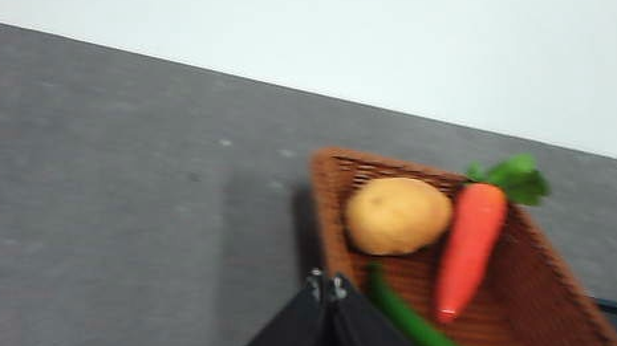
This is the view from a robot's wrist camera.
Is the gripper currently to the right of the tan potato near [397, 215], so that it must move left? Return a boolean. false
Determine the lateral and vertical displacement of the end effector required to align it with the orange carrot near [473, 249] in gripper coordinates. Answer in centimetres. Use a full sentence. Aligning the claw with the orange carrot near [473, 249] in the gripper frame takes 11.1 centimetres right and 14.7 centimetres down.
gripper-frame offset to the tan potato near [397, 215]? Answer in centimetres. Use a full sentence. The fingertips will meet the tan potato near [397, 215] after a gripper-frame move of 5.2 centimetres right, 12.0 centimetres down and 30.2 centimetres forward.
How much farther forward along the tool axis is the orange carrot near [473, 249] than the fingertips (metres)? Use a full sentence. The fingertips would draw even with the orange carrot near [473, 249] after a forward move of 0.299 metres.
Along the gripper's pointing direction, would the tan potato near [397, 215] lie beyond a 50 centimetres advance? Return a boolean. false
